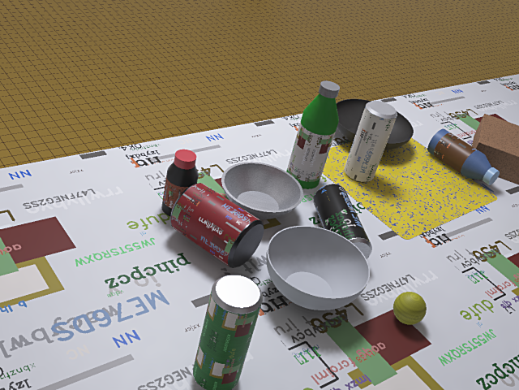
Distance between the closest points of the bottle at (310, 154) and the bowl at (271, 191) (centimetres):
3.6
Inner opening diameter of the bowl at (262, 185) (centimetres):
11.7
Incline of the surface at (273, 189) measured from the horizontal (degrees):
46
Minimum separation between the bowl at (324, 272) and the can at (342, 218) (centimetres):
0.6
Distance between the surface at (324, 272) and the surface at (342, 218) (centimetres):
8.6
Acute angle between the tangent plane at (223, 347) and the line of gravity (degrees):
0
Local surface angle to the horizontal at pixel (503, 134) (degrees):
0
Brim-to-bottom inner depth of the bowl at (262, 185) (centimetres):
3.4
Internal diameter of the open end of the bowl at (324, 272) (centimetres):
13.3
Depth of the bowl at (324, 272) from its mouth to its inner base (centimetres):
5.3
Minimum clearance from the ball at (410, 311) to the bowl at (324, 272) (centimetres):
4.9
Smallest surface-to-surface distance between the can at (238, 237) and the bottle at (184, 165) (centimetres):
1.0
